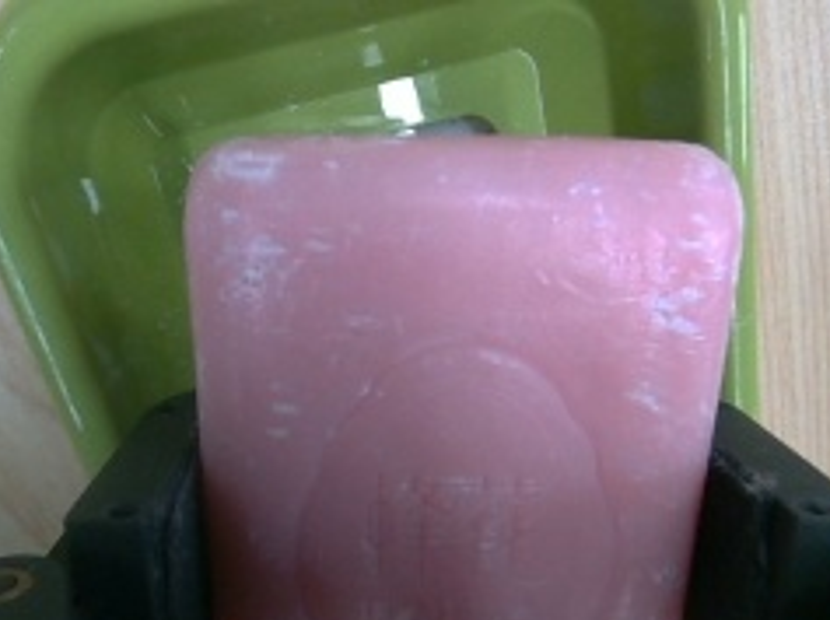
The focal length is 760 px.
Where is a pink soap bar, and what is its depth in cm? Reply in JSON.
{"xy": [460, 288], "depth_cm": 7.2}
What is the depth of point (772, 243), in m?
0.14
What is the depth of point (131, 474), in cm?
7.8
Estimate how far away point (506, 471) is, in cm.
7.8
